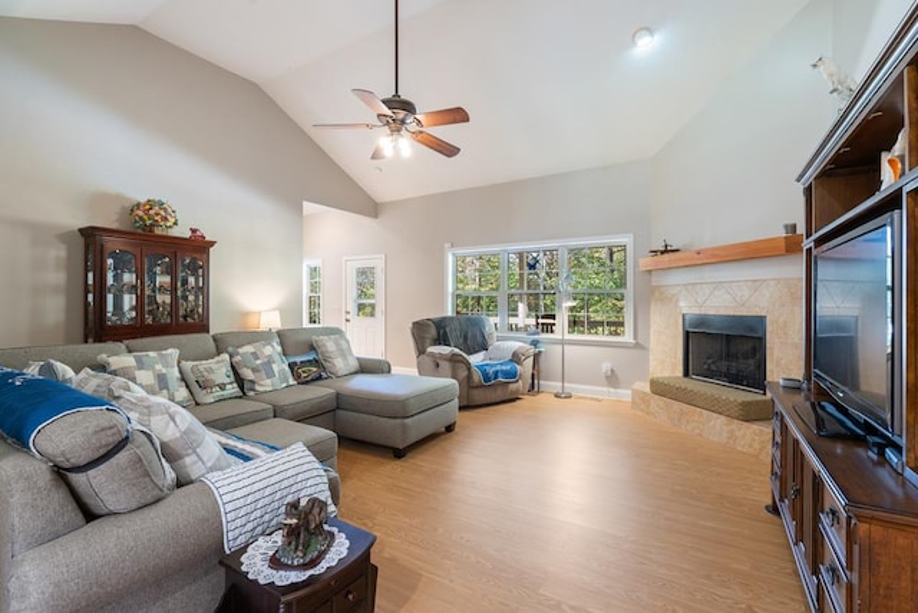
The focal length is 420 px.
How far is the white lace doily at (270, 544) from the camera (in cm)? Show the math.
Edges: (240, 560), (348, 551)
Real size: about 31.0 cm
Apparent size = sqrt((348 - 240)^2 + (560 - 551)^2) = 108 px
Distance from the camera = focal length * real size / apparent size = 420 * 31.0 / 108 = 120.6 cm
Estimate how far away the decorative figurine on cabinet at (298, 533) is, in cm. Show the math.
Edges: (306, 497), (306, 568)
Real size: about 20.9 cm
Apparent size = 568 - 497 = 71 px
Distance from the camera = focal length * real size / apparent size = 420 * 20.9 / 71 = 123.6 cm
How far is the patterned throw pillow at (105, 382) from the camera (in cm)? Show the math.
Edges: (78, 372), (144, 393)
Real size: about 28.5 cm
Apparent size = sqrt((144 - 78)^2 + (393 - 372)^2) = 69 px
Distance from the camera = focal length * real size / apparent size = 420 * 28.5 / 69 = 173.5 cm
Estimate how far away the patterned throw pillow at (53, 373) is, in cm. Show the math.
Edges: (29, 363), (76, 376)
Real size: about 23.3 cm
Apparent size = sqrt((76 - 29)^2 + (376 - 363)^2) = 49 px
Distance from the camera = focal length * real size / apparent size = 420 * 23.3 / 49 = 199.7 cm
